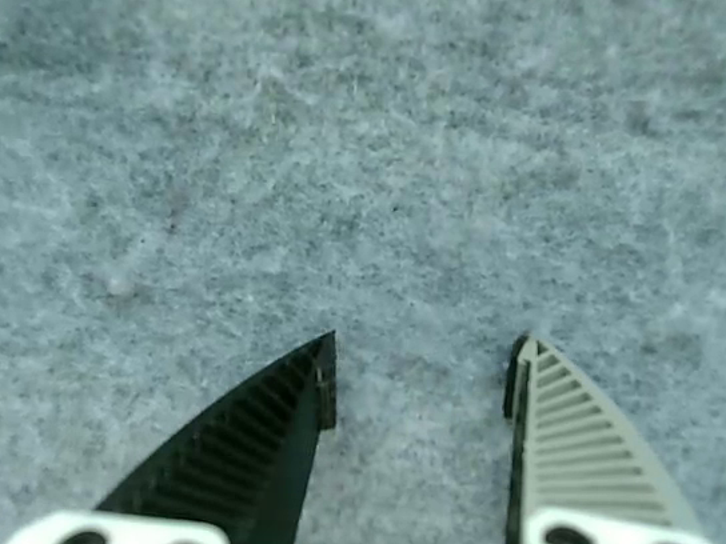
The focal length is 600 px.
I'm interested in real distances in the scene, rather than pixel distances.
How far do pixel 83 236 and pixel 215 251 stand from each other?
0.028 m

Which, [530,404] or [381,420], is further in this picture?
[381,420]

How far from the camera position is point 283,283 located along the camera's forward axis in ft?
0.396

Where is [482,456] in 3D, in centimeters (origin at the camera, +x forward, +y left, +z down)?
(12.4, -2.4, 3.8)

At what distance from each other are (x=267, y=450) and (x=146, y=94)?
71mm

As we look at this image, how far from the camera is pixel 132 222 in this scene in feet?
0.398

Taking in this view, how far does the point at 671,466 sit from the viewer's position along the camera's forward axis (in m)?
0.121

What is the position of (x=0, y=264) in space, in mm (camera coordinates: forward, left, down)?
(126, 75, -2)

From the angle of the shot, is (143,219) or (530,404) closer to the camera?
(530,404)

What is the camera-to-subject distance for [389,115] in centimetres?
11.4

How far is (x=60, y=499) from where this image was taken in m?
0.133

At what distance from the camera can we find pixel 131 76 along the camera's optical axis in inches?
4.59

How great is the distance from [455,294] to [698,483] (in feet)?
0.203

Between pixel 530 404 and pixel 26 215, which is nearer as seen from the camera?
pixel 530 404

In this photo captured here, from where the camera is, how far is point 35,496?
0.134 meters

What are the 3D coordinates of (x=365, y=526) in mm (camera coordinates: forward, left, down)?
(128, 0, 53)

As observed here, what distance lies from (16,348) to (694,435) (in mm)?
140

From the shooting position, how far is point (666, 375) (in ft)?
0.387

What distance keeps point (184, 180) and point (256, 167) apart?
0.58 inches

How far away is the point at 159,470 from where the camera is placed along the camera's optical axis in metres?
0.087

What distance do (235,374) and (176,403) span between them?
0.047 feet
